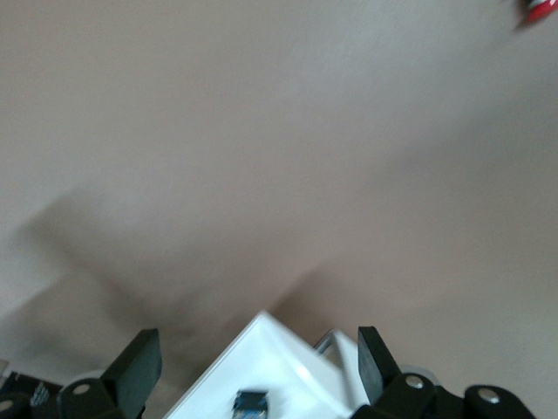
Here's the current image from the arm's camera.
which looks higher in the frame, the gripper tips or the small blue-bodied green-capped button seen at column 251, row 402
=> The gripper tips.
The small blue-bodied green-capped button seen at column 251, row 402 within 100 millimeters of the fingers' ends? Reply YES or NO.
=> NO.
